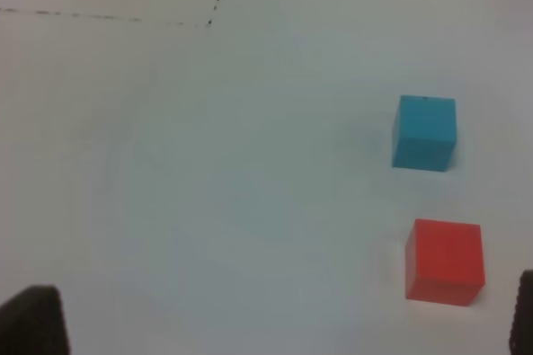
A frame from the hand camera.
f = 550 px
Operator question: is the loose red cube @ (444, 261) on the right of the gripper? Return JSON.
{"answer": true}
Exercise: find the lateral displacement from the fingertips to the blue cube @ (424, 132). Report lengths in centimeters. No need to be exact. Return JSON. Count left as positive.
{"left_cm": -12}
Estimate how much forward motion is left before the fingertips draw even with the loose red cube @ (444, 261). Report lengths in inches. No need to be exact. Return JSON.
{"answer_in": 7}
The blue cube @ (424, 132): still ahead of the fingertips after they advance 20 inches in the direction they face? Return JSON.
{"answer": false}
